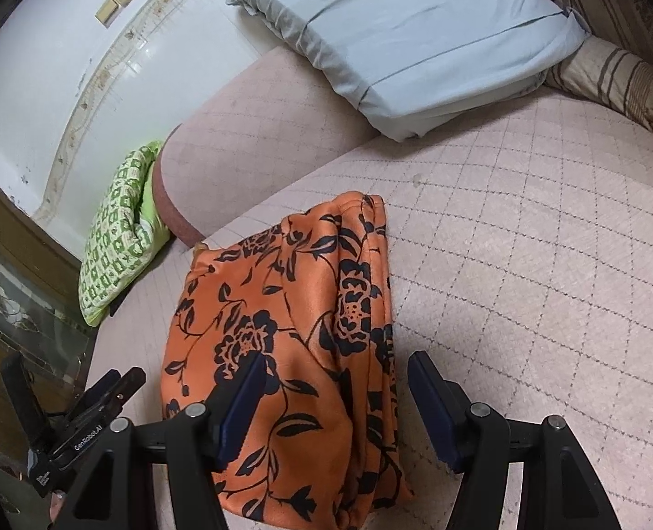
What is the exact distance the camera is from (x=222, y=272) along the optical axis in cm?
27.2

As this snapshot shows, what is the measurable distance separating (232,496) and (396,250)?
22.1 centimetres

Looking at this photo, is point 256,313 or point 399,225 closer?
point 256,313

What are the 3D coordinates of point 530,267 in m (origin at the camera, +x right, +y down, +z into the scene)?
(0.133, 0.000, 0.148)

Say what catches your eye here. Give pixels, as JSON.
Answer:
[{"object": "striped cushion", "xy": [624, 79]}, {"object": "glass cabinet", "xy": [6, 296]}]

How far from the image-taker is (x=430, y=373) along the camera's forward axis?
0.090 metres

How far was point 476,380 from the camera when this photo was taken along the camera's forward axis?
134 mm

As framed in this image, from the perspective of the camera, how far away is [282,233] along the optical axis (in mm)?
236

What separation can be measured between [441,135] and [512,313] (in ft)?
0.734

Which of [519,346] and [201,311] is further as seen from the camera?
[201,311]

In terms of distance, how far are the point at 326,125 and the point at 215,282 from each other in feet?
0.864

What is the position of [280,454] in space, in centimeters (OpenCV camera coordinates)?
(-2.6, 10.3, 12.6)

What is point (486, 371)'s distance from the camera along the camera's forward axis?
0.133 metres

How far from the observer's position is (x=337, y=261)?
186 mm

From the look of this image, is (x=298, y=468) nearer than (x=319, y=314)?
Yes

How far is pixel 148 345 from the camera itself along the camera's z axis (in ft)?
1.341

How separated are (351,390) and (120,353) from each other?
22.77 inches

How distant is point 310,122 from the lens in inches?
14.42
